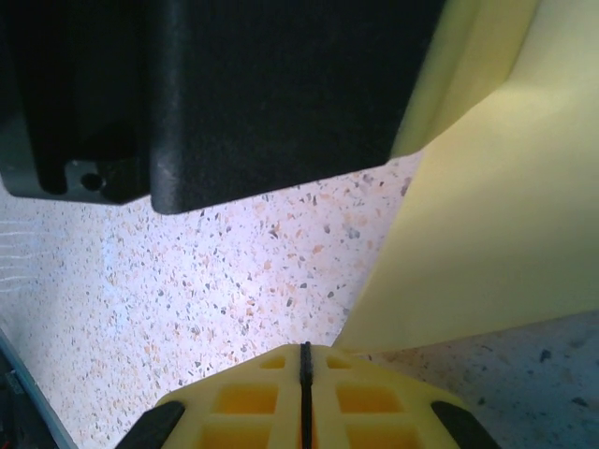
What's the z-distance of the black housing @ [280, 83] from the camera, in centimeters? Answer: 4.5 cm
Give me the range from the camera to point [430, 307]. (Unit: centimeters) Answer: 8.4 cm
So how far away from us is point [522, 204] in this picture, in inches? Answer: 2.8 in
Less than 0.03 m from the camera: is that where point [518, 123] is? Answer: no
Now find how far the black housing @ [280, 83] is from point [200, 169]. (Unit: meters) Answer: 0.015 m
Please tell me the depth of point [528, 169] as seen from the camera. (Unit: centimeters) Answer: 7.1 cm
